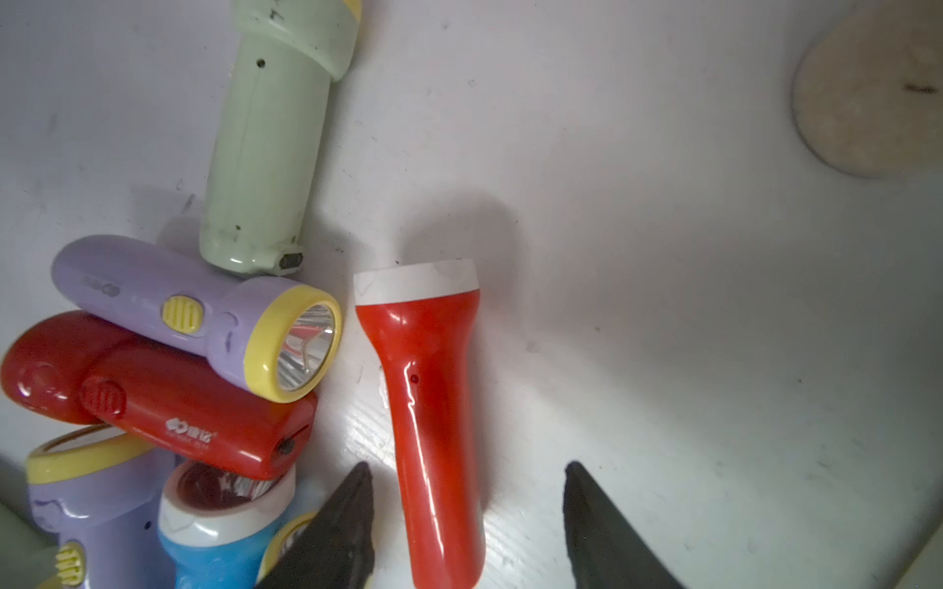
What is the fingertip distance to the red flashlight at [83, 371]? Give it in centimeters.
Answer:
16.5 cm
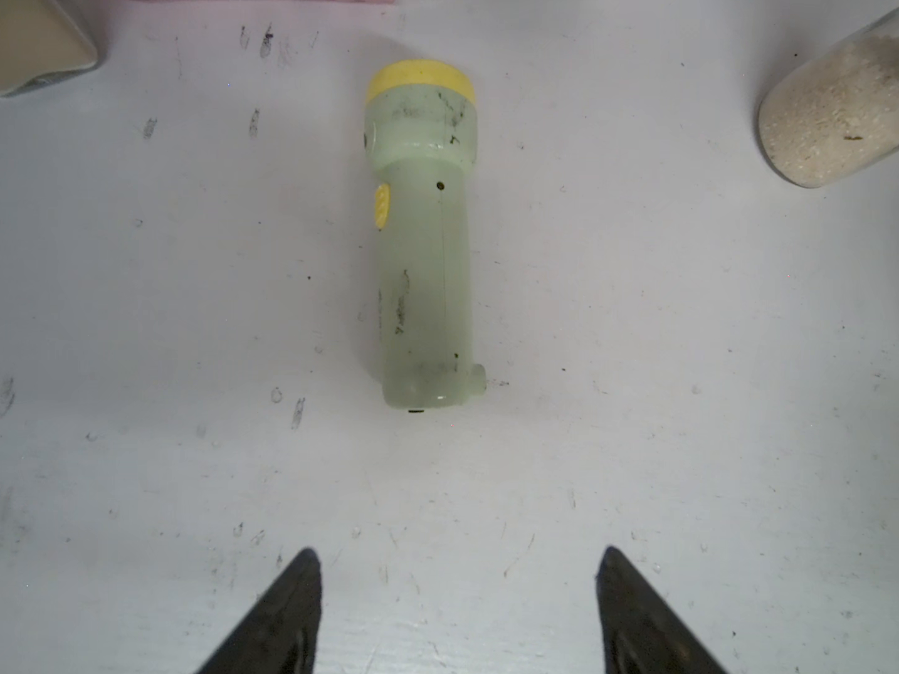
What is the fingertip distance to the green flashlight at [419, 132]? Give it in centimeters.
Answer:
12.9 cm
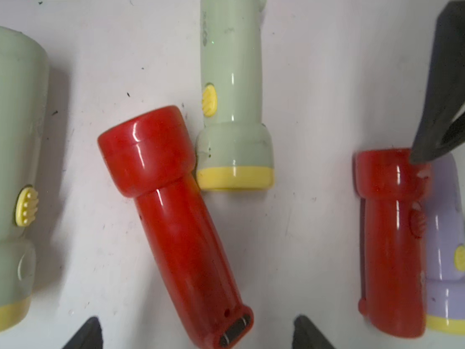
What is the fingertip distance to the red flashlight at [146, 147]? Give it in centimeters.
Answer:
7.3 cm
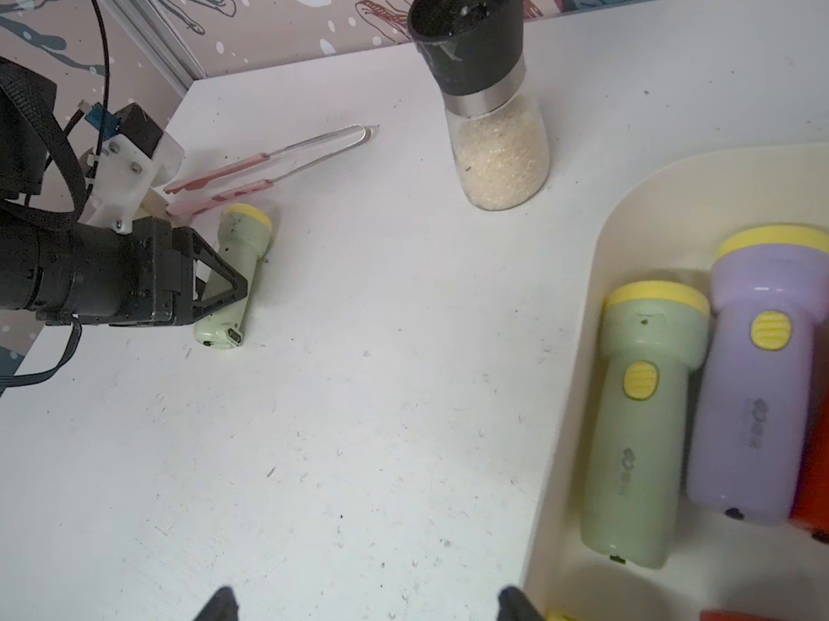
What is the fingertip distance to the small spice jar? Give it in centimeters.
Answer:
26.6 cm
